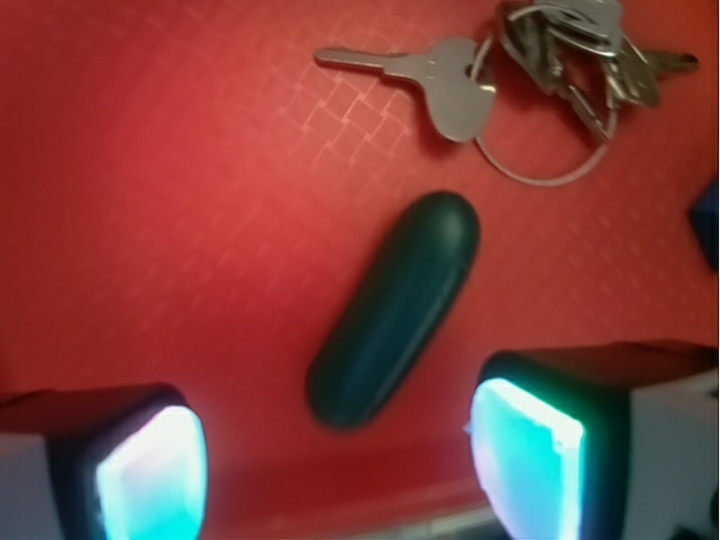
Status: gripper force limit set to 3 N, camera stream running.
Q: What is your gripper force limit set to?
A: My gripper force limit is set to 3 N.
Q: what is distance of the surface at (434, 106) to the camera
I need it in cm.
A: From the viewpoint of this photo, the surface at (434, 106) is 10.3 centimetres away.
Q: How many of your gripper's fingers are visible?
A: Two fingers
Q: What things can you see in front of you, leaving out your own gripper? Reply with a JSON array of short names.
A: ["bunch of keys on a ring", "dark green rounded object", "dark blue object at the right edge", "red textured surface"]
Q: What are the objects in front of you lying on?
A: They are lying on a red surface with a woven-looking texture.
